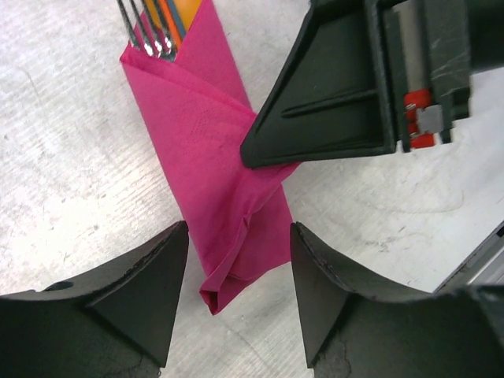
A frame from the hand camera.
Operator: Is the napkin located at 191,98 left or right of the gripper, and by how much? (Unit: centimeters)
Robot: 3.1 centimeters left, more or less.
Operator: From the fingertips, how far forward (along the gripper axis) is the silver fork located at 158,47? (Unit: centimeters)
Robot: Approx. 12.0 centimeters.
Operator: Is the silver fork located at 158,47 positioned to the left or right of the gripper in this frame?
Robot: That's left.
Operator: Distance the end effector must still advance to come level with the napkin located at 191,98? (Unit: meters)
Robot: Estimated 0.076 meters.
